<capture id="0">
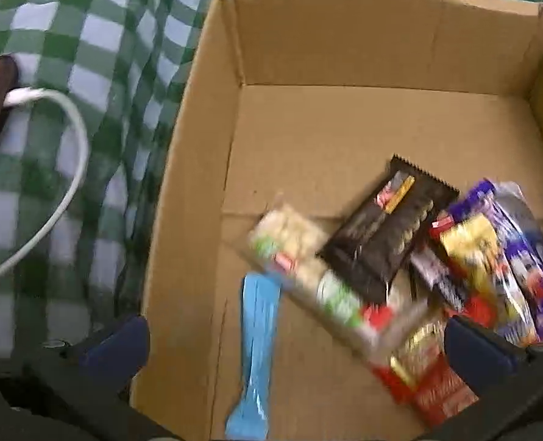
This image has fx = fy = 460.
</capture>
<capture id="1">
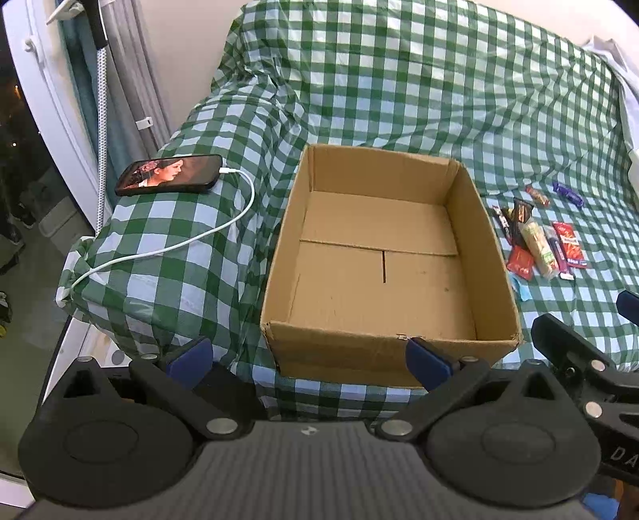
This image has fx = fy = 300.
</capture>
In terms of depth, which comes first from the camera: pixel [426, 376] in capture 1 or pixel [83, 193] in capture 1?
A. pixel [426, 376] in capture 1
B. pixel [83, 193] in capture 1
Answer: A
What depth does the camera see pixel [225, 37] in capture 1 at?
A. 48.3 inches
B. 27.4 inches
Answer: B
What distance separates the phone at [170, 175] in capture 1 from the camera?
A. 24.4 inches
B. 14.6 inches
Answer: B
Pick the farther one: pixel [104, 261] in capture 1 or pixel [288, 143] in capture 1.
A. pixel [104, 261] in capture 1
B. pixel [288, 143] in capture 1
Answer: B
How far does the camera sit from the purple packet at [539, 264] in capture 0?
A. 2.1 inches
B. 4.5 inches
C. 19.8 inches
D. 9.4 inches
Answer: D
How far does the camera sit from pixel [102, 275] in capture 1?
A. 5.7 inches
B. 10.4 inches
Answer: B
